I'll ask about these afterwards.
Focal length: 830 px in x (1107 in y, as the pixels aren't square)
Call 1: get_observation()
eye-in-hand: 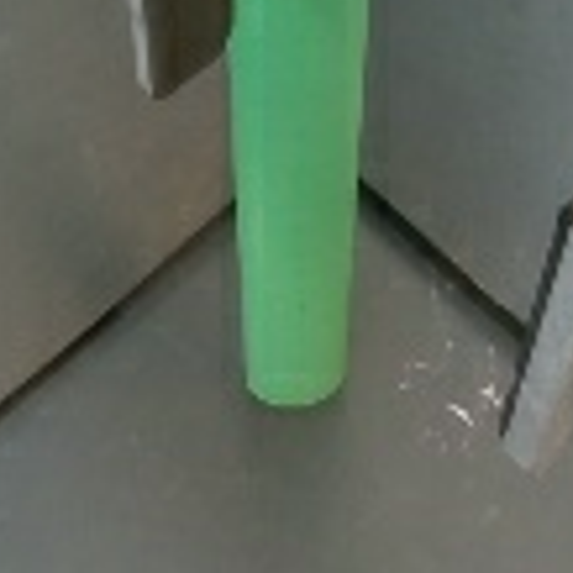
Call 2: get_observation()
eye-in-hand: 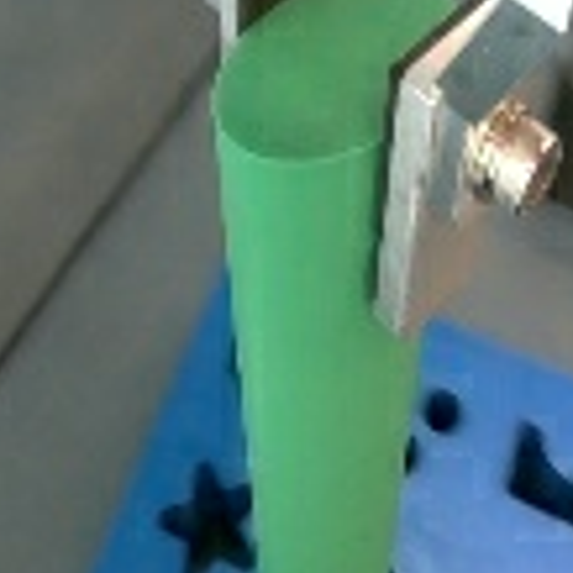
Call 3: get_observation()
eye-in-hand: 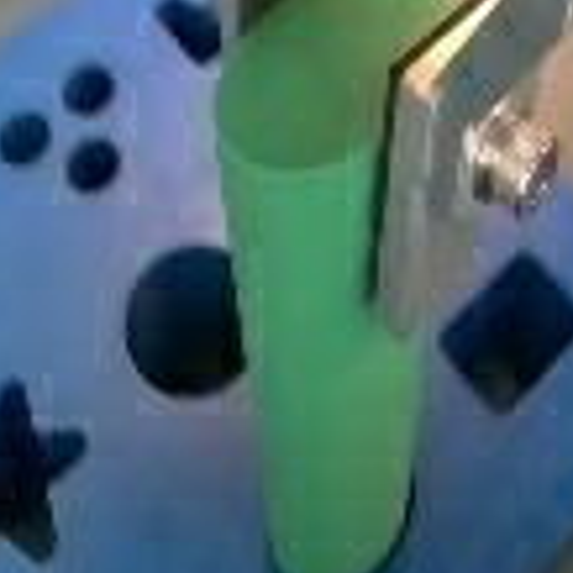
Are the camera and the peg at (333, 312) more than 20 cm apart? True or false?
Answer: false
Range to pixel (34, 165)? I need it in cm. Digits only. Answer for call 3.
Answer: 28.2
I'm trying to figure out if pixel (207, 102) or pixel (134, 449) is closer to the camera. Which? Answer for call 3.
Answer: pixel (134, 449)
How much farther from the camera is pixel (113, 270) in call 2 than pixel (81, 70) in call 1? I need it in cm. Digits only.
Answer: 12.6
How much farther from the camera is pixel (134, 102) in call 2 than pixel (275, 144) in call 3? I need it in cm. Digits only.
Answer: 38.7
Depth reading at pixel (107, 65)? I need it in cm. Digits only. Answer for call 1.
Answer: 36.4
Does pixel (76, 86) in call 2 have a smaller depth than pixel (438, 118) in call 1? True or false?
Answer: false
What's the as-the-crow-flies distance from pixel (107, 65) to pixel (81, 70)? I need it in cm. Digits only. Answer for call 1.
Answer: 1.2
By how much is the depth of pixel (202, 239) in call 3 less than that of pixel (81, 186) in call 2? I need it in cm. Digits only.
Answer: 21.9
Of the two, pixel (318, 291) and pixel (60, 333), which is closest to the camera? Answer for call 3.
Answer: pixel (318, 291)
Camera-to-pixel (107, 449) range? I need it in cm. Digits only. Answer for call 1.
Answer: 33.4
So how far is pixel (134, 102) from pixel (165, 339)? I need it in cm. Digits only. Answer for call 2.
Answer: 12.1
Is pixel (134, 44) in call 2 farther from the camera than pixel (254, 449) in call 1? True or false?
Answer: true
